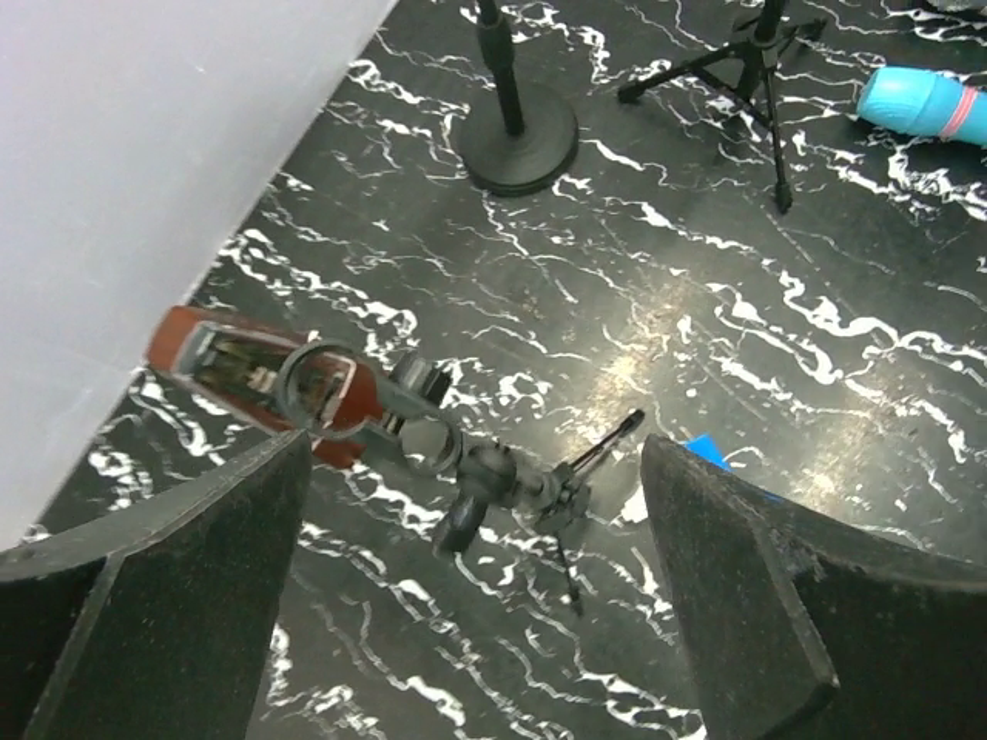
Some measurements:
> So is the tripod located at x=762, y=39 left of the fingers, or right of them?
right
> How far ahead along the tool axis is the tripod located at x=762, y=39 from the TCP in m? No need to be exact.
0.39 m
